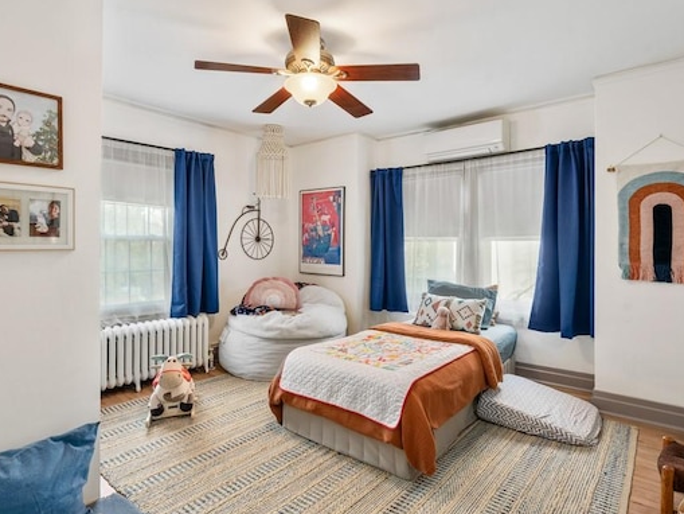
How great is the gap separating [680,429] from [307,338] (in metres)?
3.05

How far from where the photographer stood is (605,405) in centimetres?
312

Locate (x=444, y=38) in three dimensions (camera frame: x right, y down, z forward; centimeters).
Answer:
(66, -141, 259)

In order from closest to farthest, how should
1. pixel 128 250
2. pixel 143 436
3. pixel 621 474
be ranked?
pixel 621 474
pixel 143 436
pixel 128 250

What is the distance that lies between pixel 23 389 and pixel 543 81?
384cm

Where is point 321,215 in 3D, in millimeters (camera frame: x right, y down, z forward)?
(-256, -518, 5044)

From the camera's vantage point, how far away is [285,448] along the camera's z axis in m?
2.62

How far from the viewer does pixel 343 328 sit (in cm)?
437

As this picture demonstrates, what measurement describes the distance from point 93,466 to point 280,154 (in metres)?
3.66

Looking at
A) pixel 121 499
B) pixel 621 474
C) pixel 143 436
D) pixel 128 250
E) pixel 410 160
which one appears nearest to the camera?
pixel 121 499

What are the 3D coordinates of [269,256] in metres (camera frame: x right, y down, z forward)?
(-0.96, -0.01, 5.27)

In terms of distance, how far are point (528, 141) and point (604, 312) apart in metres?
1.76

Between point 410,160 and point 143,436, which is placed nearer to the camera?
point 143,436

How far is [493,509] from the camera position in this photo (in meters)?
2.01

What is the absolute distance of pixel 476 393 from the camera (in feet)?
9.34

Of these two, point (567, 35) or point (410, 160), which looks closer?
point (567, 35)

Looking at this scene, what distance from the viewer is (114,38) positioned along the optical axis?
2.62 meters

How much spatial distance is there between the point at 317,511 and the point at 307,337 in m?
2.08

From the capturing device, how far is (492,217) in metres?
4.09

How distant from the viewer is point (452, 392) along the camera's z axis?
8.26 feet

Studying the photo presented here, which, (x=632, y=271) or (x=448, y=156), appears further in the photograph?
(x=448, y=156)

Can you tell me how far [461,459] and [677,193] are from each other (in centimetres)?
242

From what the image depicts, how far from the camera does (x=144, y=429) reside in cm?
288
